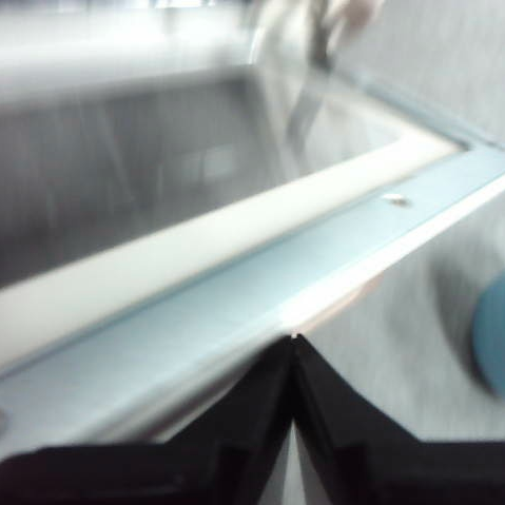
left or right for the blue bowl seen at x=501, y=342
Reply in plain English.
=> With respect to the fingers, the blue bowl is located on the right.
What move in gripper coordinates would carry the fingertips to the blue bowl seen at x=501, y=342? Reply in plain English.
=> The hand-frame displacement from the fingertips to the blue bowl seen at x=501, y=342 is 13.6 cm to the right, 9.3 cm down and 16.8 cm forward.
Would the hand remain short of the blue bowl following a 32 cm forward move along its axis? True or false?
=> False.
